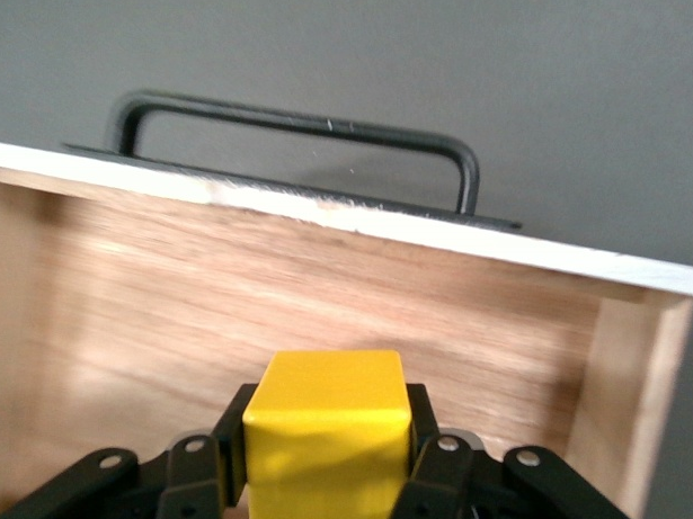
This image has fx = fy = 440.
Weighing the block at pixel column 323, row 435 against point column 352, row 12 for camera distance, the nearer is the block at pixel column 323, row 435.
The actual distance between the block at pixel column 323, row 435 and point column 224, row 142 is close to 27 cm.
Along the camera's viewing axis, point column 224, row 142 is 34 cm out.
